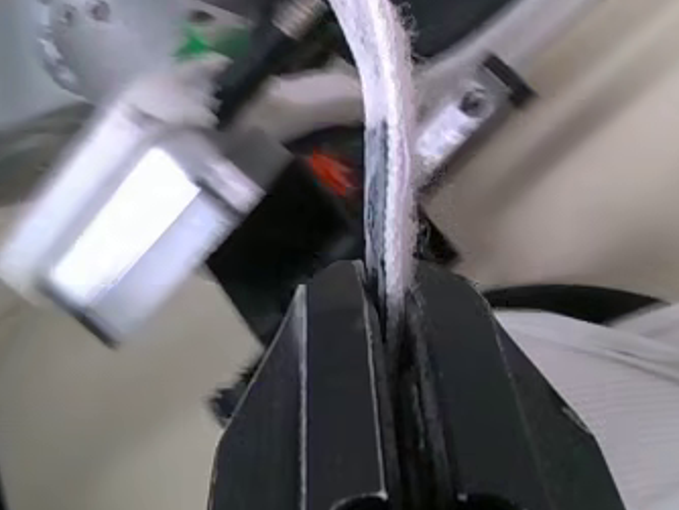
1. In this picture, how far from the camera is the spot at (x=562, y=78)?
The camera is 0.243 metres from the spot at (x=562, y=78).
2. In this picture, how far from the camera is the spot at (x=173, y=252)?
The camera is 0.127 metres from the spot at (x=173, y=252).
3. In this picture, how far from the camera is the spot at (x=570, y=147)?
The camera is 0.233 metres from the spot at (x=570, y=147).
4. In this picture, how far from the camera is the spot at (x=332, y=322)?
The camera is 0.079 metres from the spot at (x=332, y=322).
5. In this picture, how far from the camera is the spot at (x=53, y=64)?
The camera is 0.214 metres from the spot at (x=53, y=64).
6. In this picture, how far from the camera is the spot at (x=527, y=218)?
The camera is 0.230 metres from the spot at (x=527, y=218).
7. Quick one: depth of the spot at (x=519, y=265)?
0.225 metres.
